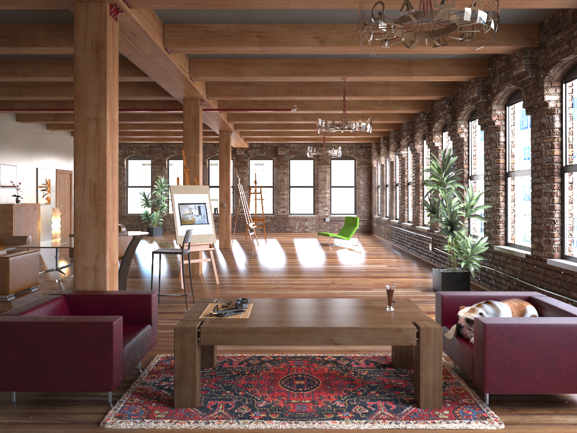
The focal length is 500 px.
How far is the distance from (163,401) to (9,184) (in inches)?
387

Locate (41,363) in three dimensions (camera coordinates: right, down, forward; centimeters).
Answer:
(-158, 109, 319)

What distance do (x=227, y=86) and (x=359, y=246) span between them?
6.75 metres

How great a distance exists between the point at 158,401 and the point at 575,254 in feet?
14.9

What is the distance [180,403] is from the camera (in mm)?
3253

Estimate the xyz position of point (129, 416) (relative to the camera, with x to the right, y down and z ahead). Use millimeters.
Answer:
(-998, 1401, 3140)

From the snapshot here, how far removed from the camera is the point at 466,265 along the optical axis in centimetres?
726

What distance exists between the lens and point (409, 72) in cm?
724

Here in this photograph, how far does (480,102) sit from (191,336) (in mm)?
5775

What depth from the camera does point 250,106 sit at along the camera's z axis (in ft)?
33.4

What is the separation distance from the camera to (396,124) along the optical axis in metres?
13.1

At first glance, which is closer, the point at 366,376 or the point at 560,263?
the point at 366,376

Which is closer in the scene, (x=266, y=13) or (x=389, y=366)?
(x=389, y=366)

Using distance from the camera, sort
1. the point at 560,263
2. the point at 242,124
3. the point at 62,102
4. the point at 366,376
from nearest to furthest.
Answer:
the point at 366,376 → the point at 560,263 → the point at 62,102 → the point at 242,124

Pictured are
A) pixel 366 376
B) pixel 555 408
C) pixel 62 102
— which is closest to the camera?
pixel 555 408

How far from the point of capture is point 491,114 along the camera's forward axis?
281 inches

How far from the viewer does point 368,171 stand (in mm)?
17940

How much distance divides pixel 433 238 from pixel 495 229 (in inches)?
119

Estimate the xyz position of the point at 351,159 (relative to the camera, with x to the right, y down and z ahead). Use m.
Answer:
(2.30, -1.22, 18.11)

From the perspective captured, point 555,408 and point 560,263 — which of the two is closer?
point 555,408

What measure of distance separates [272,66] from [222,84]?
68.5 inches

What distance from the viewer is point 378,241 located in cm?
1528

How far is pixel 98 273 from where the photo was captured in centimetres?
431
